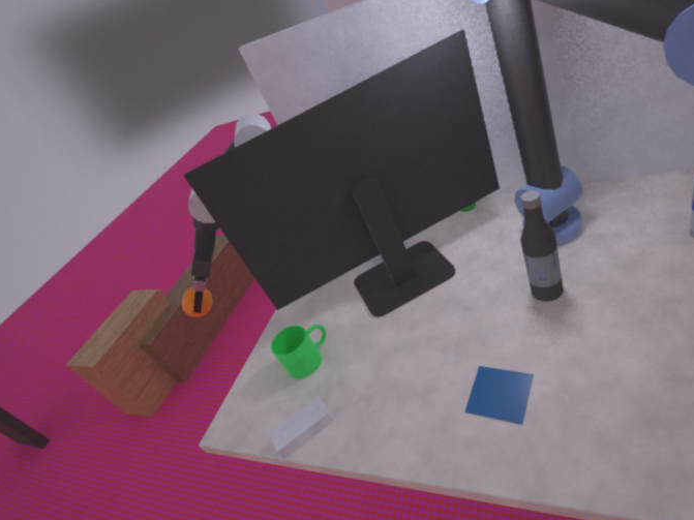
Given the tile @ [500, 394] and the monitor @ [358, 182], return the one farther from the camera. the monitor
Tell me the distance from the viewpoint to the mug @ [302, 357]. 93.5 cm
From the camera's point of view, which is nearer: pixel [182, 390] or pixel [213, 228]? pixel [213, 228]
